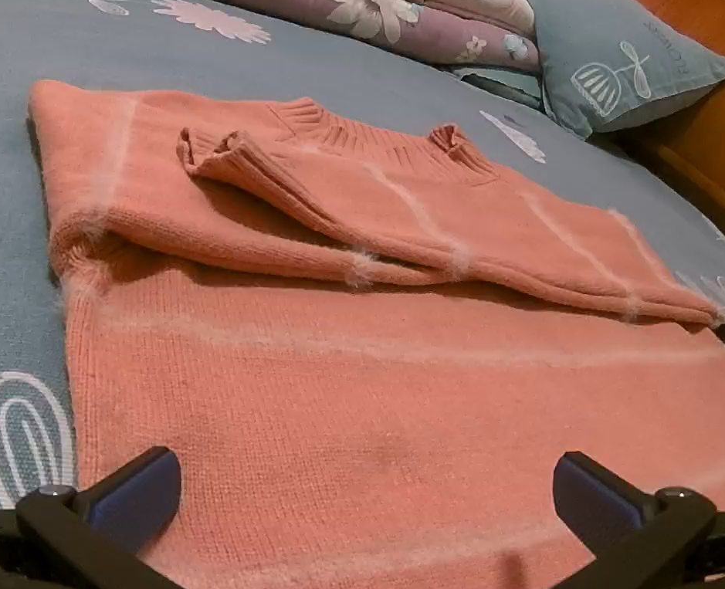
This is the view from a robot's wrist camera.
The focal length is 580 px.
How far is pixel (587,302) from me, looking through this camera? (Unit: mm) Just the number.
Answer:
326
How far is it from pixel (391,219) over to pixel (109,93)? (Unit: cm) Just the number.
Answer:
17.7
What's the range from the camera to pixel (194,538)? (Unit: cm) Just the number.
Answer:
12.7
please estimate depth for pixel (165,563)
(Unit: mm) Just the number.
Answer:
118
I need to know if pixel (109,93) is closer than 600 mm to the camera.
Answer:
Yes
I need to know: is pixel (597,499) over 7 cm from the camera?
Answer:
Yes
